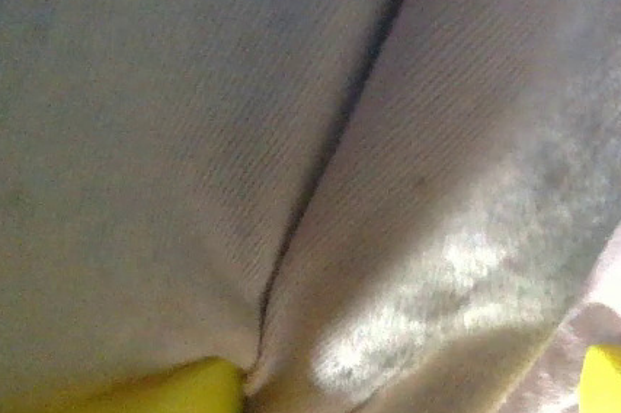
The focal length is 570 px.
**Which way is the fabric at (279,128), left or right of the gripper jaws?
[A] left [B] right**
A

